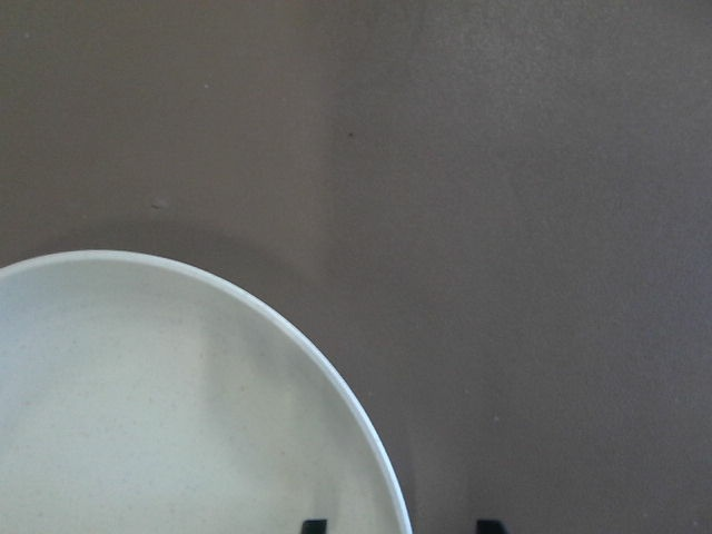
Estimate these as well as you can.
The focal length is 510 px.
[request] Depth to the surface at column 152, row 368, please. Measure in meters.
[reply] 0.181 metres.
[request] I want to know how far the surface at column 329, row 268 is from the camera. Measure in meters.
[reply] 0.176 metres.
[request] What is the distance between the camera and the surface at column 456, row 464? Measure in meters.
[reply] 0.167 metres.
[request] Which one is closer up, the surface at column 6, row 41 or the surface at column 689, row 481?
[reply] The surface at column 689, row 481.
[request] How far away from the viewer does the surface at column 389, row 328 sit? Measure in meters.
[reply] 0.172 metres.
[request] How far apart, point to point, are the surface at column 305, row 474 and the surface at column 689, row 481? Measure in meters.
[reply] 0.120 metres.
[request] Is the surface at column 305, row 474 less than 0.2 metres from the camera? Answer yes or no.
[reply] Yes.
